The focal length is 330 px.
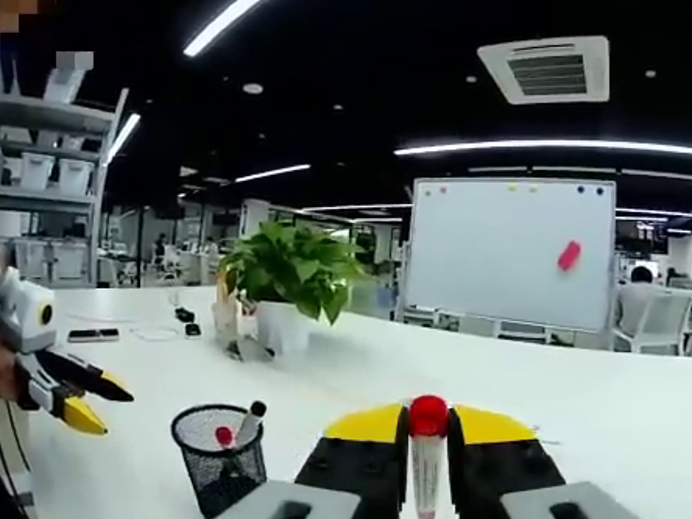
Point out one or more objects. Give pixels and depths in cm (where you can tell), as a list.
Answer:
- red-capped marker (427, 458)
- whiteboard (510, 256): 123.0 cm
- pen holder (220, 458): 22.0 cm

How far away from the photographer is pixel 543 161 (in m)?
3.981

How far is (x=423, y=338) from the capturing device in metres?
1.028

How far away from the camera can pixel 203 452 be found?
21.7 centimetres

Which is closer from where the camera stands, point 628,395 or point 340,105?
point 628,395

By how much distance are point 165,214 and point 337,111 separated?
3.423 m

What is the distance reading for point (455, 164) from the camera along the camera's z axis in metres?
4.607

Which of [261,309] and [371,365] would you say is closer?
[371,365]

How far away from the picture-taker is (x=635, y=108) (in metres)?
2.048

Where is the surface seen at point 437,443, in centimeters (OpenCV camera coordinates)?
(3.1, 6.9, 10.5)

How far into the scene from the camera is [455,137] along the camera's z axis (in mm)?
3982

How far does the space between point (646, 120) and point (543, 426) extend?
12.217ft

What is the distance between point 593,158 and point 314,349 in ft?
15.086

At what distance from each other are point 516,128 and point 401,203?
2.006 m

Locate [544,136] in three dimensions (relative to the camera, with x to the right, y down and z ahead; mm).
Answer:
(2391, -1563, 3322)

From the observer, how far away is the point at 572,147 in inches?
130.76

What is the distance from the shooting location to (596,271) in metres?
0.994

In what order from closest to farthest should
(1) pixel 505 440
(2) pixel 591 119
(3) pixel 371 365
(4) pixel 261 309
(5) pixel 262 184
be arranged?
(1) pixel 505 440
(3) pixel 371 365
(4) pixel 261 309
(2) pixel 591 119
(5) pixel 262 184
